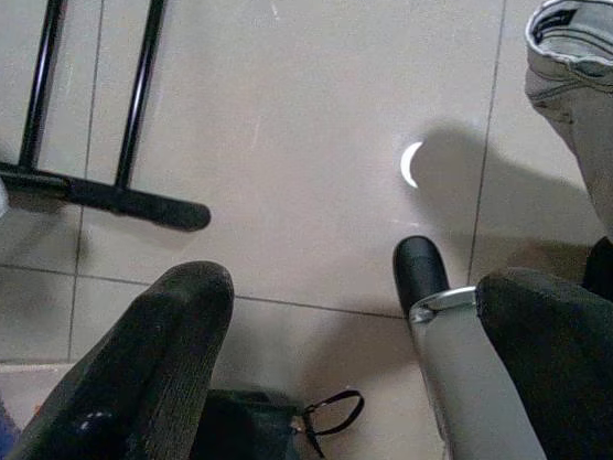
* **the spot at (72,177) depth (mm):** 673
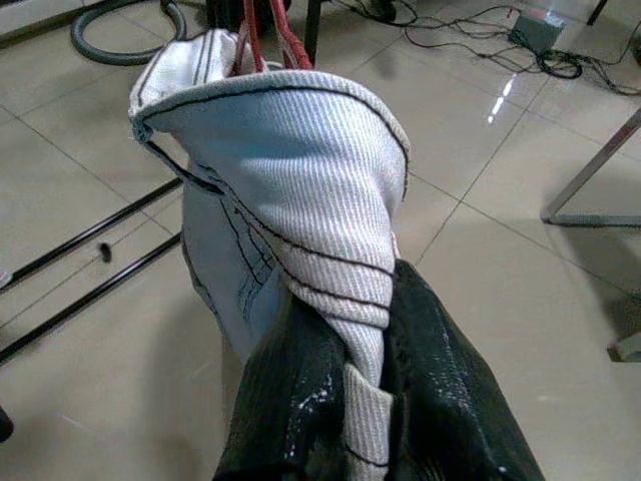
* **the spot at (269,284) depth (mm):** 102
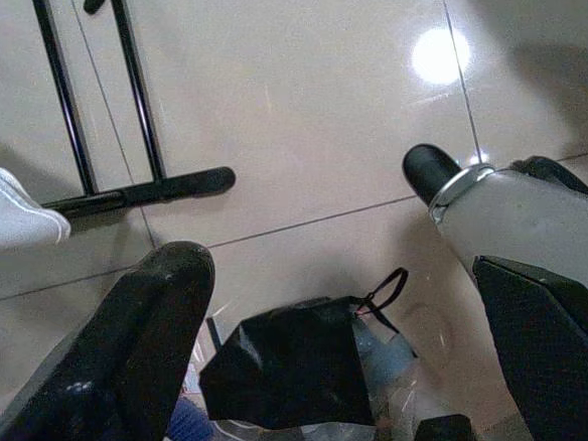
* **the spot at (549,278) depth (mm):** 77
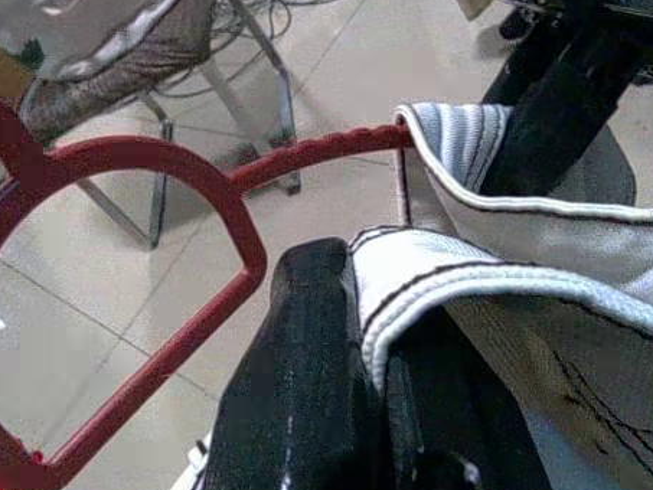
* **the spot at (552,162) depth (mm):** 162
